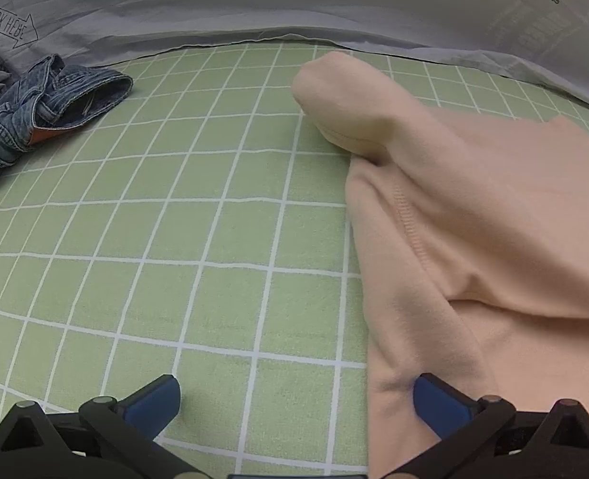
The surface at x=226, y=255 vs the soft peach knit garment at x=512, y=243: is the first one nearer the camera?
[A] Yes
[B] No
[B]
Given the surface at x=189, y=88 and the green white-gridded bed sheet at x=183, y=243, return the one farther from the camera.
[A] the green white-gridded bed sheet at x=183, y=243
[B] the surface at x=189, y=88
[B]
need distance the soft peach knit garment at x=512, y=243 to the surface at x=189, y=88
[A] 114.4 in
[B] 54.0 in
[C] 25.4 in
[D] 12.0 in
[D]
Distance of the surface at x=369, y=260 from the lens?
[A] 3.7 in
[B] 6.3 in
[B]
